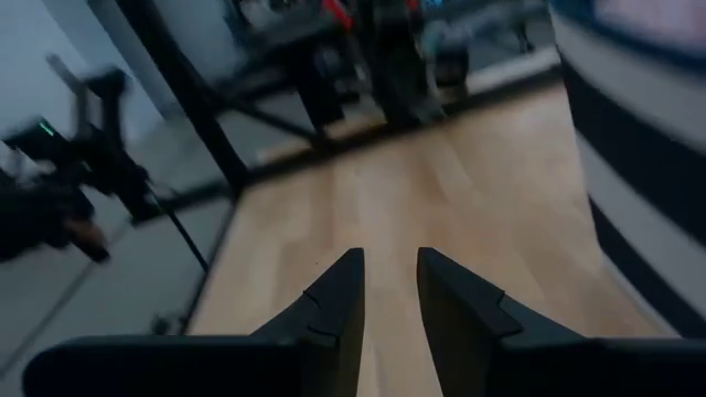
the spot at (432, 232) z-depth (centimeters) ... 46.3
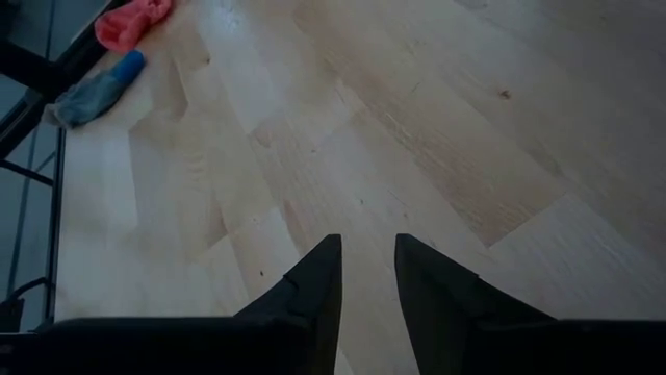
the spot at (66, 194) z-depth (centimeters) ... 38.9
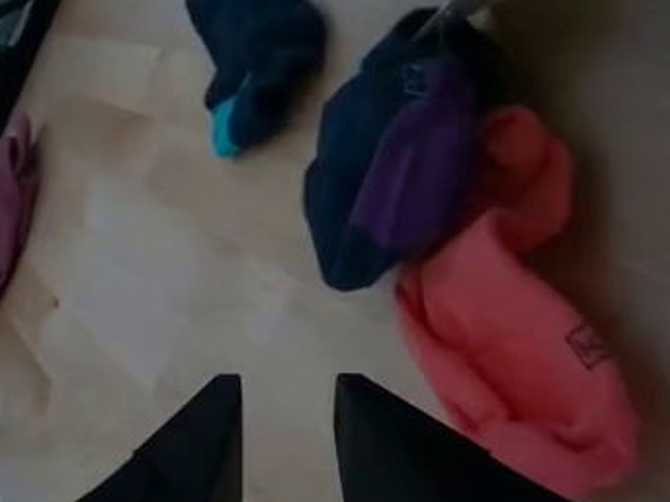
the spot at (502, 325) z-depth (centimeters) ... 17.7
